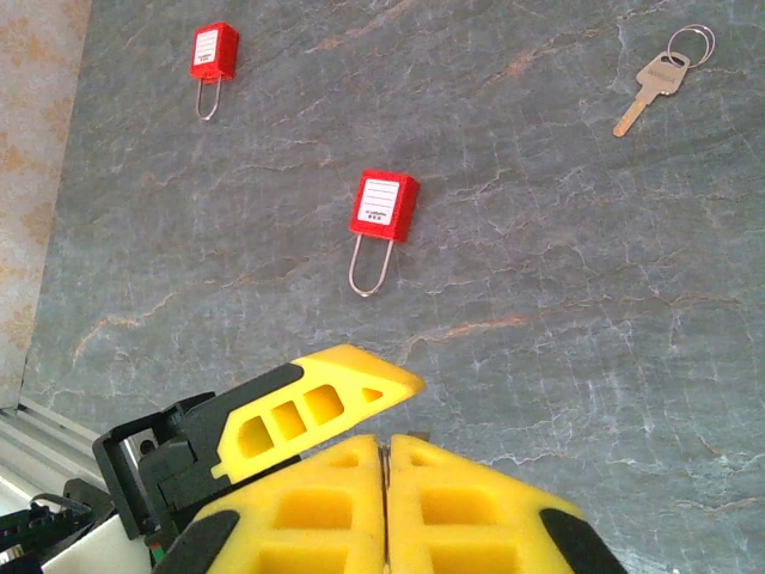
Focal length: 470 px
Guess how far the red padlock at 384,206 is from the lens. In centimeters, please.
32.1 centimeters
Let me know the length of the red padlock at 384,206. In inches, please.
3.6 inches
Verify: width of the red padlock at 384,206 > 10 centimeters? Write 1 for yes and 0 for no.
0
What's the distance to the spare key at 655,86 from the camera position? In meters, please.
0.265 meters
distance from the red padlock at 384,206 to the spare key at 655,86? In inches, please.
6.9 inches
